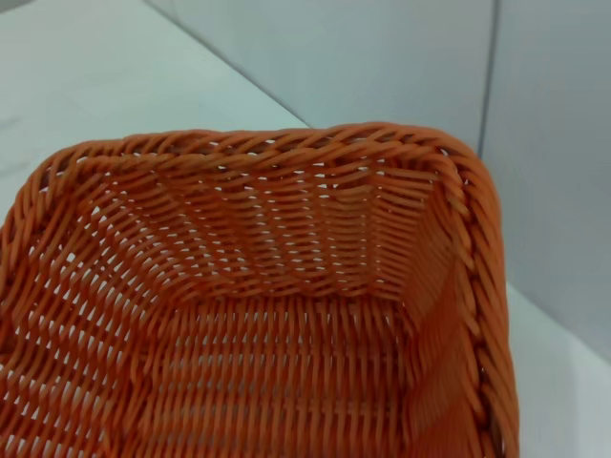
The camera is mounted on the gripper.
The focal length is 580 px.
Q: Guess how far the basket at (285, 285) is from the lens. Report lengths in centimetres.
A: 34.6 centimeters
Q: I want to know how far the surface at (190, 272) is from the camera. Report lengths in centimetres.
A: 34.6 centimeters
Q: Depth of the surface at (229, 320) from the viewer in centimetres?
A: 34.7 centimeters
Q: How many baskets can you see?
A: There is one basket.
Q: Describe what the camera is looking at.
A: The camera is looking down into an empty orange-brown woven basket with a thick braided rim. The near part of it runs out of the frame. Behind it are plain, pale white or grey surfaces.
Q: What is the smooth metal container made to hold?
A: It's woven like wicker, not smooth metal, and it's empty.
Q: Report the depth value at the surface at (362, 303). Report lengths in centimetres.
A: 34.3 centimeters
